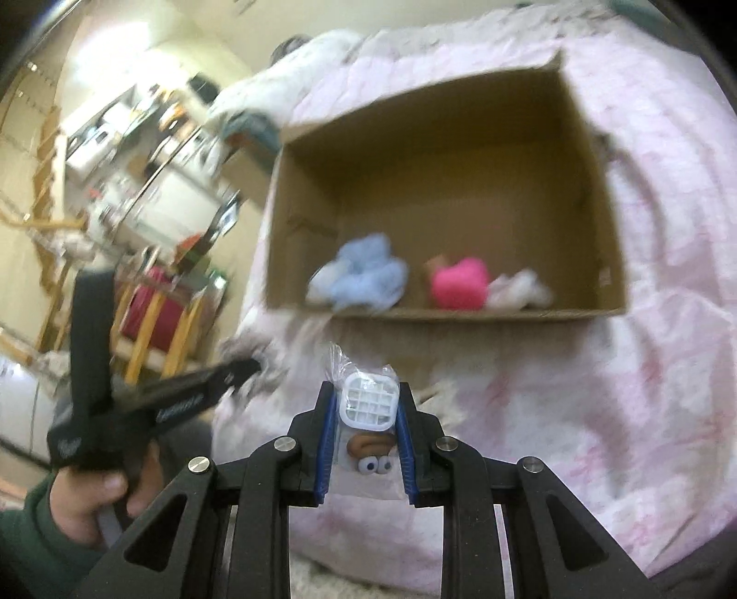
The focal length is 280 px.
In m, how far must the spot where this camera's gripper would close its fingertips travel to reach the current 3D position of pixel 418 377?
0.11

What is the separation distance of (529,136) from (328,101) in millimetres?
561

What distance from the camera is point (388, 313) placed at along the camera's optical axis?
185mm

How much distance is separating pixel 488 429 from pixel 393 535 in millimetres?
109

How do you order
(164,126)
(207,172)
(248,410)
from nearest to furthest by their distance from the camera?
(248,410), (207,172), (164,126)

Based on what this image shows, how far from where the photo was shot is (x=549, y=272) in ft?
0.67

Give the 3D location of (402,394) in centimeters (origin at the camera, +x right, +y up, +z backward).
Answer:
(1.4, -2.9, -10.7)

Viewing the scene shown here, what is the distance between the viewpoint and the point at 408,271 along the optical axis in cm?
27.7

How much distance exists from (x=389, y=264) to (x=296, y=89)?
66.7cm

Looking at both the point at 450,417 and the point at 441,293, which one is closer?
the point at 450,417

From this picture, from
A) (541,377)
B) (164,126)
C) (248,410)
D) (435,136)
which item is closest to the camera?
(541,377)

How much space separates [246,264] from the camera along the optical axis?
5.208ft

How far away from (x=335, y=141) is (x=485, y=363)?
25.2 centimetres

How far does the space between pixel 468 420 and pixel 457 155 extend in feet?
0.84

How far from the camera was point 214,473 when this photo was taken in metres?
0.06

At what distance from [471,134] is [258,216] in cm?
190.6

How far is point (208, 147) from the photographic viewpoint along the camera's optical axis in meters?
2.07

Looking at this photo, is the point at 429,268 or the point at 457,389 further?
the point at 429,268

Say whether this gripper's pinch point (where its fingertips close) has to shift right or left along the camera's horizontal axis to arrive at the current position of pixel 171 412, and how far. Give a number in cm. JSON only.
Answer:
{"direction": "left", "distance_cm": 9.8}

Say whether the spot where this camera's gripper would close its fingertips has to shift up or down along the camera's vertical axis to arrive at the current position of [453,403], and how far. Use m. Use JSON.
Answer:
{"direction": "down", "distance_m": 0.028}

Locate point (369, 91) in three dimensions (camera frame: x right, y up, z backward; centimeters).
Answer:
(0.7, 57.5, -54.6)

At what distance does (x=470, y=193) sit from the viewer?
24.6 centimetres

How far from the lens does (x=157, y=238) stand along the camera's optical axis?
185.5cm

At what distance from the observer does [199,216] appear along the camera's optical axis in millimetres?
2225

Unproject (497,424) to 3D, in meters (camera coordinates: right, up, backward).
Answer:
(0.096, -0.077, -0.182)

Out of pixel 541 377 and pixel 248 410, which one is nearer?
pixel 541 377

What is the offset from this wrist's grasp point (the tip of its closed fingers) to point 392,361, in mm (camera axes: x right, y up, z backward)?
(22, -1, -121)
